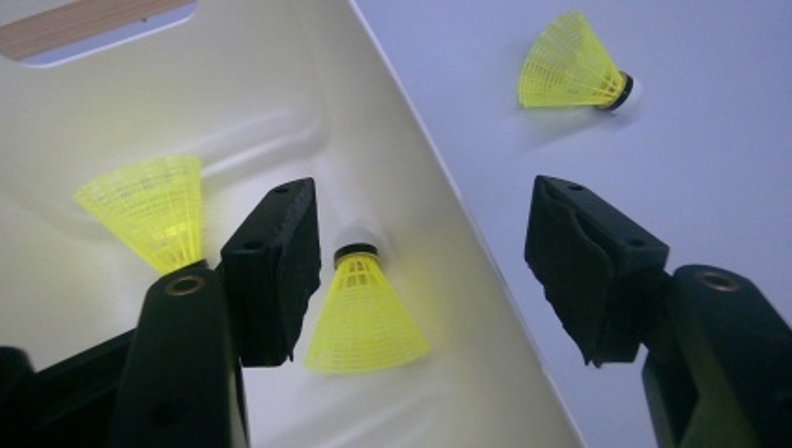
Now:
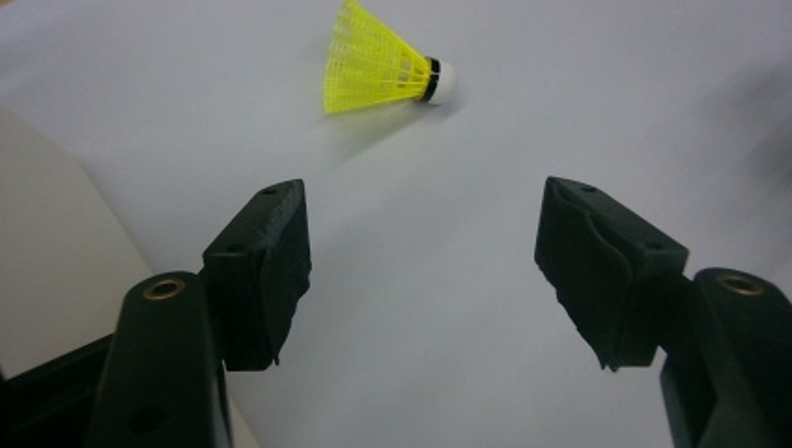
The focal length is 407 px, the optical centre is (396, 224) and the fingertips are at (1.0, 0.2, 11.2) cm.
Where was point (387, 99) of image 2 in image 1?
[577, 102]
